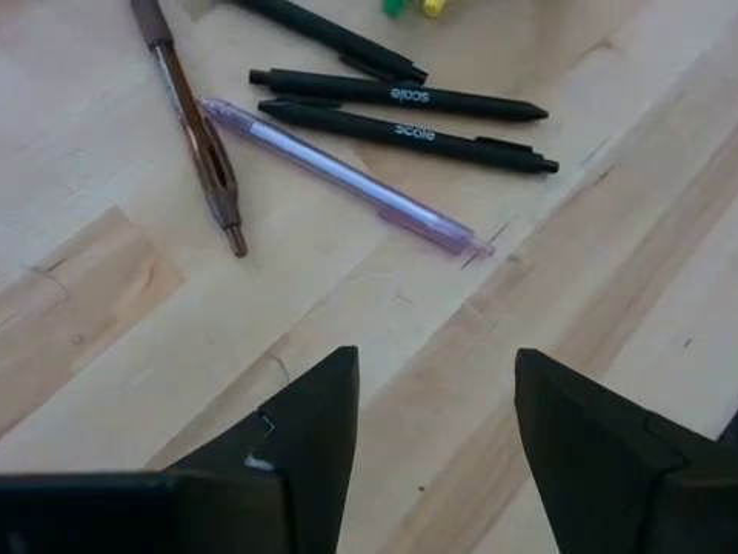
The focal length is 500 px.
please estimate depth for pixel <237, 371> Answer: 21.0 centimetres
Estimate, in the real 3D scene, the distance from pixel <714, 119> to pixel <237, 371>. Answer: 29.4 centimetres
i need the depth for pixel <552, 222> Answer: 24.8 centimetres
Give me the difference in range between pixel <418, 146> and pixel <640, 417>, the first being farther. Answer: 16.7 centimetres
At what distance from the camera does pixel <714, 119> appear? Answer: 27.8 centimetres
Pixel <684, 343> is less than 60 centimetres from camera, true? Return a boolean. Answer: True
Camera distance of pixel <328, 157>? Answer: 23.0 centimetres
